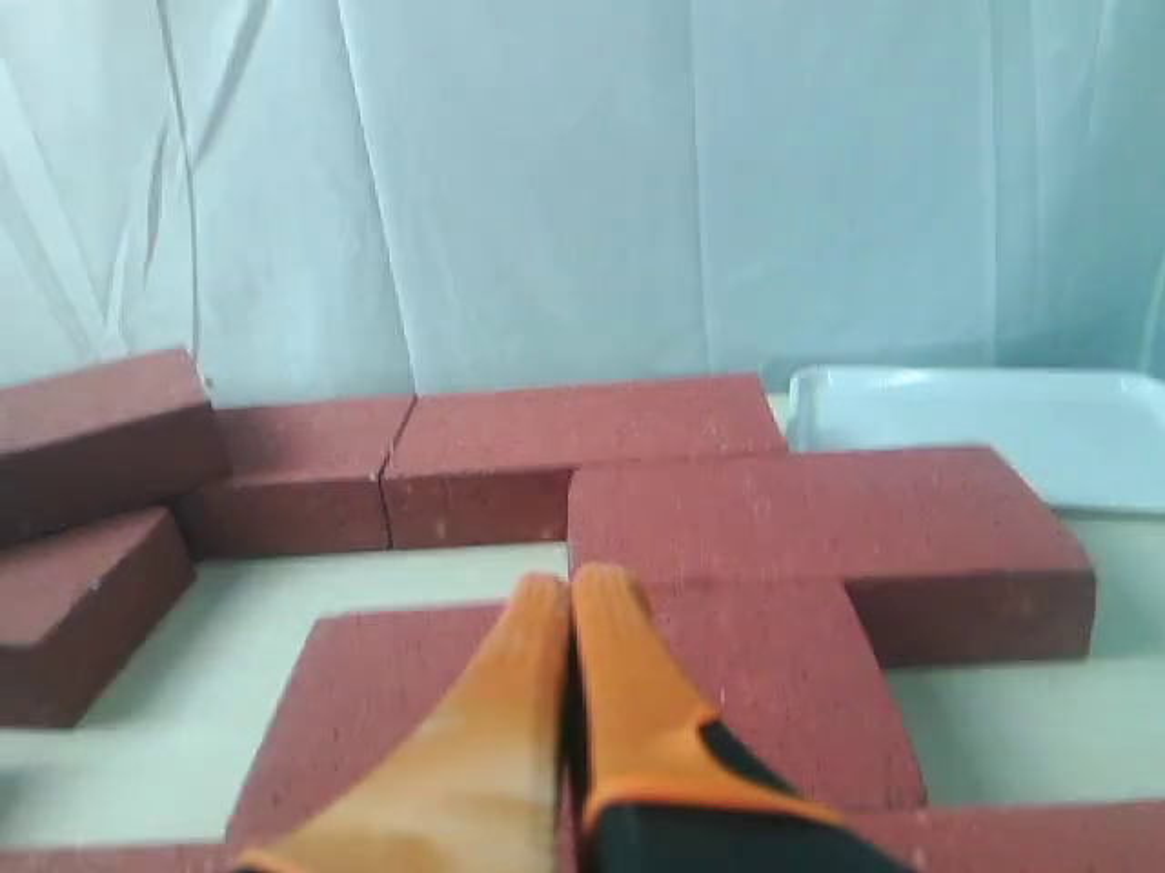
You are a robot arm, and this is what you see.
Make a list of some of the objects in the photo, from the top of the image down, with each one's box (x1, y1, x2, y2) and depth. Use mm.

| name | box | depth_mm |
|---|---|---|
| light blue plastic sheet | [0, 0, 1165, 404] | 700 |
| red brick | [0, 351, 228, 544] | 496 |
| white plastic tray | [788, 366, 1165, 513] | 595 |
| red brick | [384, 375, 786, 547] | 521 |
| red brick | [178, 395, 413, 558] | 527 |
| red brick | [570, 447, 1096, 667] | 411 |
| red brick | [0, 507, 193, 728] | 438 |
| red brick | [228, 580, 923, 844] | 349 |

